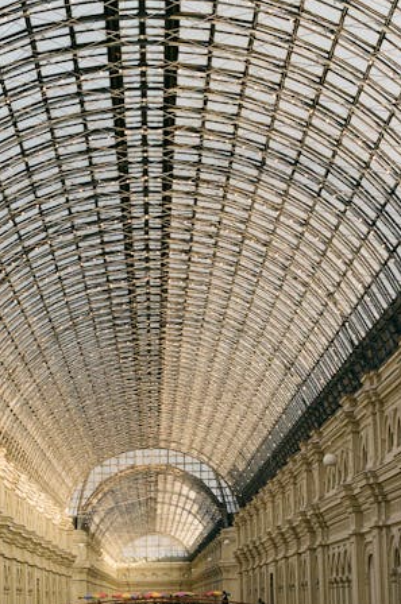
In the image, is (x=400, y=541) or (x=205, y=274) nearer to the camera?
(x=400, y=541)

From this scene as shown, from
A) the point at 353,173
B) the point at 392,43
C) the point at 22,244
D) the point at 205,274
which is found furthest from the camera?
the point at 205,274

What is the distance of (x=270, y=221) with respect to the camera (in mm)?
65222

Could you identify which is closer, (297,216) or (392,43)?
(392,43)

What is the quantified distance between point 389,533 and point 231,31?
19.0 meters

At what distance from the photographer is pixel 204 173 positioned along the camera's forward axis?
62.9m

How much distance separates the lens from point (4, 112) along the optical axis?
172ft

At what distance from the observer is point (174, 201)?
6755 centimetres

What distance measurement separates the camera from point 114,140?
60.0 m

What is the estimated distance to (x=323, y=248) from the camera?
205ft

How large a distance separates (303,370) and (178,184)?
55.7 feet

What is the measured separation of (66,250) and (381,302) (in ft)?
73.1

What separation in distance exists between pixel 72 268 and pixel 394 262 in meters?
28.0

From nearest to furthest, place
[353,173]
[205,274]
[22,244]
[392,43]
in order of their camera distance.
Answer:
1. [392,43]
2. [353,173]
3. [22,244]
4. [205,274]

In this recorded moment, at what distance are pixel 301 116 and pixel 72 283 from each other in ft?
94.7

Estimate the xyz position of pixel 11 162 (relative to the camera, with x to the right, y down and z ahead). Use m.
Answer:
(-7.93, -5.86, 56.78)

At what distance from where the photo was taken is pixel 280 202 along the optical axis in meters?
62.0

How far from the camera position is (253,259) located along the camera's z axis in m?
72.0

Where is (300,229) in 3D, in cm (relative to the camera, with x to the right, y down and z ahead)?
(465, -336, 6331)

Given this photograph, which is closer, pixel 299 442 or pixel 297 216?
pixel 297 216

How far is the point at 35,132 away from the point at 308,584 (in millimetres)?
30361

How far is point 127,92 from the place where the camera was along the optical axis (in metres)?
54.6

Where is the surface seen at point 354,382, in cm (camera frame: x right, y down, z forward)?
(689, 360, 6084)
